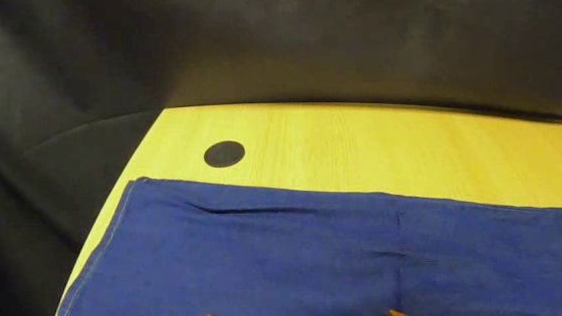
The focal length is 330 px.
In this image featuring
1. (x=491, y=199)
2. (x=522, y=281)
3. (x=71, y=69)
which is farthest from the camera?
(x=71, y=69)

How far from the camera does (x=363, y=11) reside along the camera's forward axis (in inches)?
14.00

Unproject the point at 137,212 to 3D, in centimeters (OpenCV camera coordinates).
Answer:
(-16.2, 6.5, 33.1)

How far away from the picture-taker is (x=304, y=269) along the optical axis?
0.267 meters

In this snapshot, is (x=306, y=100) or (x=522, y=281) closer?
(x=522, y=281)

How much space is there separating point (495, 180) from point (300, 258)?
272 millimetres

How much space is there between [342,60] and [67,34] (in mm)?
412

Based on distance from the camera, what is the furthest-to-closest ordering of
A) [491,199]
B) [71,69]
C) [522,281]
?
[71,69] > [491,199] > [522,281]

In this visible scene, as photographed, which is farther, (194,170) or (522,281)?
(194,170)

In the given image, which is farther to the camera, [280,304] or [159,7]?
[159,7]

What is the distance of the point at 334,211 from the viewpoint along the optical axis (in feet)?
1.035

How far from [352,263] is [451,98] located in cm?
34.0

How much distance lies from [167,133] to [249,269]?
0.911ft

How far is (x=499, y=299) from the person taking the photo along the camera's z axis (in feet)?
0.705

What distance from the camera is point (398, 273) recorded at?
25.5cm

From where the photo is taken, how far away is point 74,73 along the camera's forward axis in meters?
0.426

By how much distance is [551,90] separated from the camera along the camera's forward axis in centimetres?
38.6

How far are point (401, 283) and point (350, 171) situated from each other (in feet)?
0.538

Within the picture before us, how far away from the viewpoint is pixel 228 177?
0.374m

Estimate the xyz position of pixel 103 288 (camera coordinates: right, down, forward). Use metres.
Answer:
(-0.173, 0.136, 0.251)

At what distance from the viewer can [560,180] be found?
32.8 cm

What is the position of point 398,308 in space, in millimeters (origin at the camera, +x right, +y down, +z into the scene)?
(98, 141, 227)

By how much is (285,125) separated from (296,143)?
46 mm
